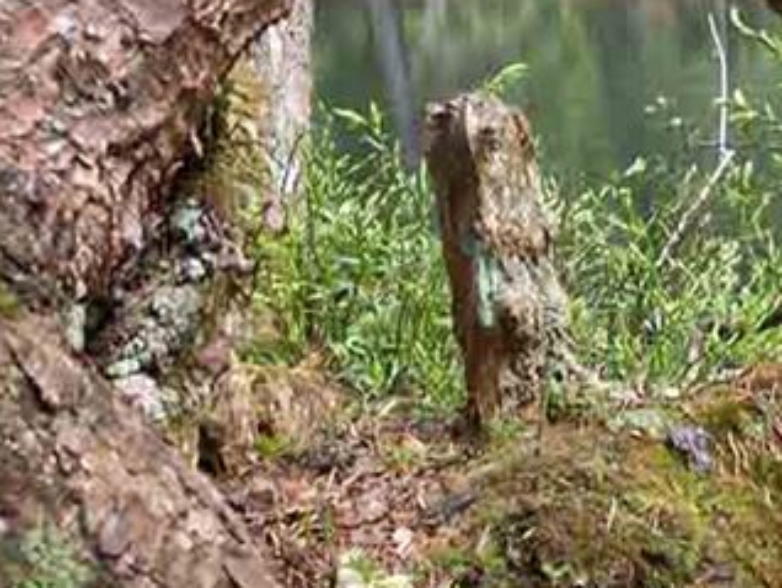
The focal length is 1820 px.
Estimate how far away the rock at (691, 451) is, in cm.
232.4
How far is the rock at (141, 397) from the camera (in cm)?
219.3
